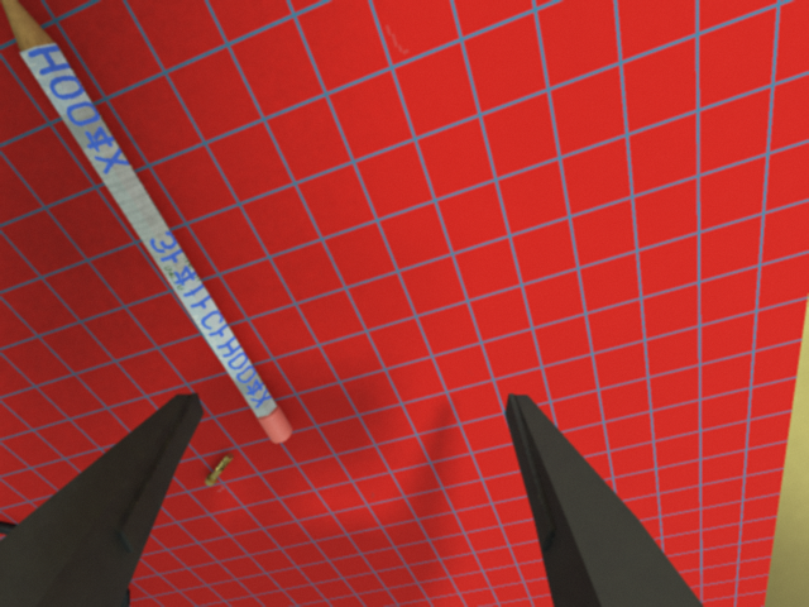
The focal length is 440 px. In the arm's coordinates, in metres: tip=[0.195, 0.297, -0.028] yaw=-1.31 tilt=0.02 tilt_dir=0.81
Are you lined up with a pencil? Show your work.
Pencil: pixel (140, 210)
Spot straight below the gripper: (367, 306)
Offset right in the image ≈ -0.059 m
Offset up in the image ≈ 0.034 m
Image right, in the arm's axes = (cos(yaw), sin(yaw)) = (cos(-1.31), sin(-1.31)) = (0.258, -0.966)
Image up, in the arm's axes = (-sin(yaw), cos(yaw)) = (0.966, 0.258)
Move = offset right × image right + offset up × image up = -0.059 × (0.258, -0.966) + 0.034 × (0.966, 0.258) = (0.018, 0.066) m
Target = tip + move = (0.195, 0.297) + (0.018, 0.066) = (0.213, 0.363) m
Distance to move = √(0.018² + 0.066²) = 0.068 m
Lined up (within 0.02 m)? 0.068 ≥ 0.02, so no
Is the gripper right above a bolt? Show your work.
Bolt: pixel (215, 474)
Spot straight below the gripper: (367, 306)
Offset right in the image ≈ -0.065 m
Offset up in the image ≈ -0.080 m
Image right, in the arm's axes = (cos(yaw), sin(yaw)) = (cos(-1.31), sin(-1.31)) = (0.258, -0.966)
Image up, in the arm's axes = (-sin(yaw), cos(yaw)) = (0.966, 0.258)
Move = offset right × image right + offset up × image up = -0.065 × (0.258, -0.966) + (-0.080) × (0.966, 0.258) = (-0.094, 0.042) m
Target = tip + move = (0.195, 0.297) + (-0.094, 0.042) = (0.101, 0.339) m
Distance to move = √((-0.094)² + 0.042²) = 0.103 m
Lined up (within 0.02 m)? 0.103 ≥ 0.02, so no
